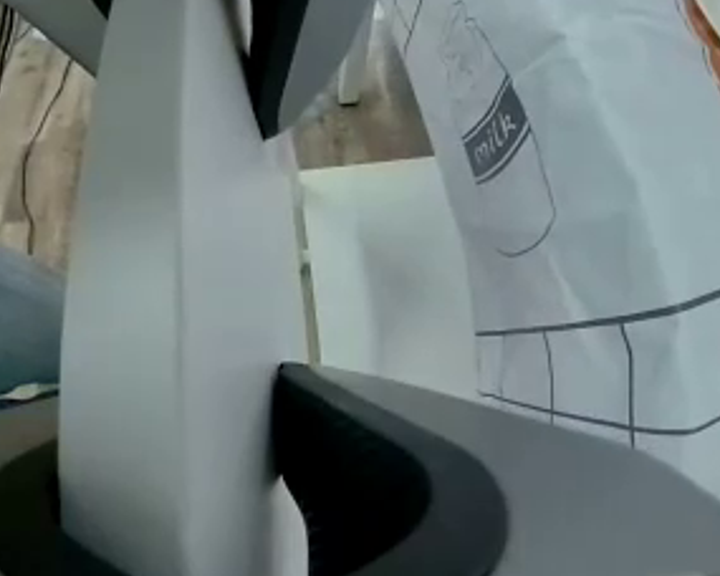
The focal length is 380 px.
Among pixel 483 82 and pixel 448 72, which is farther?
pixel 448 72

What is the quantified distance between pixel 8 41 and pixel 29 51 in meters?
0.136

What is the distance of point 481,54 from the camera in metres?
0.242

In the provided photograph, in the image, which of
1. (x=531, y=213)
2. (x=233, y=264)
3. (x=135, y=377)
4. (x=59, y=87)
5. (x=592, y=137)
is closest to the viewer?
(x=135, y=377)

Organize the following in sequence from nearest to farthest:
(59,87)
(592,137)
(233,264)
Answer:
(233,264), (592,137), (59,87)

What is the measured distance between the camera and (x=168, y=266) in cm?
5.1

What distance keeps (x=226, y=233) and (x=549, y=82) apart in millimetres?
201

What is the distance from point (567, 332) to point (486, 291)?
10.0 cm

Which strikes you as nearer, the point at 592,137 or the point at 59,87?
the point at 592,137

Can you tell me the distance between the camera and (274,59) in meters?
0.090

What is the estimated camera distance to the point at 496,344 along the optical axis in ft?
1.019

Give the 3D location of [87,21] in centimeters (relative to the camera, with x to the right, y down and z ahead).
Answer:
(-6.4, -6.2, 6.0)

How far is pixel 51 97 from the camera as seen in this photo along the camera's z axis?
827 mm

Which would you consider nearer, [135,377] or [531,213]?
[135,377]

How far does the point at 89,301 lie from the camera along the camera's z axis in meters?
0.049

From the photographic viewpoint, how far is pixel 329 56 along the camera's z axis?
9.4 centimetres

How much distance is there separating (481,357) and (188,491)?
316mm

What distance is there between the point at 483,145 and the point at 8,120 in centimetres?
135.9

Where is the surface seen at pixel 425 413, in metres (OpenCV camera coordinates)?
(0.014, 0.026, 0.083)

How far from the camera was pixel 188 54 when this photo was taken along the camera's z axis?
60mm

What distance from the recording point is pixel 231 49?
0.085 metres

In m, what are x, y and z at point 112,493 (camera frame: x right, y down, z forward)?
(-0.032, 0.031, 0.046)

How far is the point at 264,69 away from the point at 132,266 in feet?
0.242
